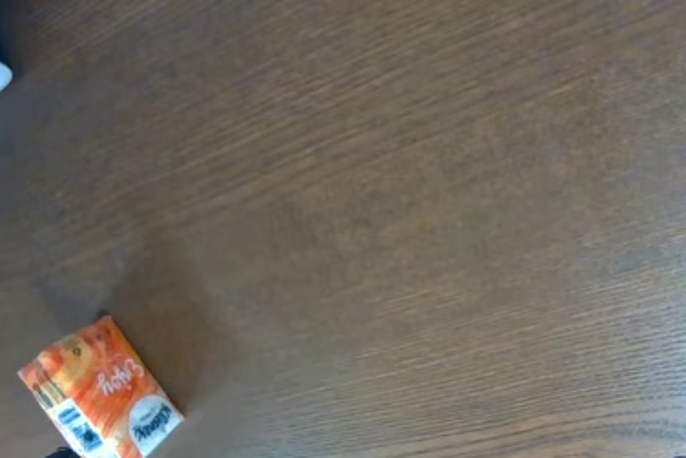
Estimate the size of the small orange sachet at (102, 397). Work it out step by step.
Actual size ≈ 7.4 cm
Endpoints: (61, 340), (145, 457)
Size in the image = √((145 - 61)² + (457 - 340)²) = 144 px
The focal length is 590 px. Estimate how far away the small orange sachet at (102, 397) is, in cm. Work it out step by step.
Distance = focal length × actual size / size in the image = 590 × 7.4 / 144 = 30.3 cm
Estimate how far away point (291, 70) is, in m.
0.269
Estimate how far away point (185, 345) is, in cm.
33.0
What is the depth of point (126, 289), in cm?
32.9
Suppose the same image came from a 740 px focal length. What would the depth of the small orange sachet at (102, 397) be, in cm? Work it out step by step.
Distance = focal length × actual size / size in the image = 740 × 7.4 / 144 = 38.0 cm
